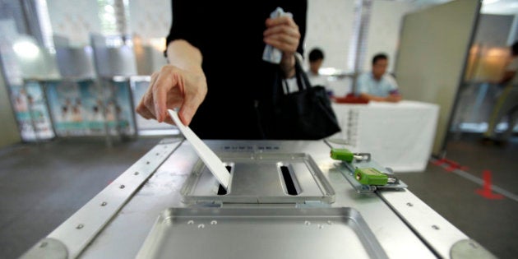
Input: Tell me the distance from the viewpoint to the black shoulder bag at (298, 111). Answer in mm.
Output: It's roughly 819 mm from the lens.
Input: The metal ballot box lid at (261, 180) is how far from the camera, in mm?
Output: About 525 mm.
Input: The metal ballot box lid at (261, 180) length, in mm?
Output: It's about 274 mm long.
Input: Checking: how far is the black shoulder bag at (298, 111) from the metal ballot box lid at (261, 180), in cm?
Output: That's roughly 35.4 cm.
